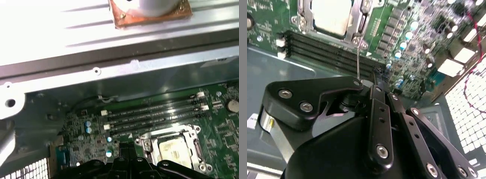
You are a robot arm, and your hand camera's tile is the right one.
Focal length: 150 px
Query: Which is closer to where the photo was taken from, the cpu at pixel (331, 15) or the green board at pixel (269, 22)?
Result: the cpu
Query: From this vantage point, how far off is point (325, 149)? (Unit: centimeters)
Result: 6.0 cm
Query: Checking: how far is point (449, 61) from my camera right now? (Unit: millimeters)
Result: 164 mm
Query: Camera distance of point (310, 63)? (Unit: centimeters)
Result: 22.8 cm
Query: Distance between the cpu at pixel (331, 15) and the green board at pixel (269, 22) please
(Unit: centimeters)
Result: 9.1 cm
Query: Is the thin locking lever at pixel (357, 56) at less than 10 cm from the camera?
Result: no
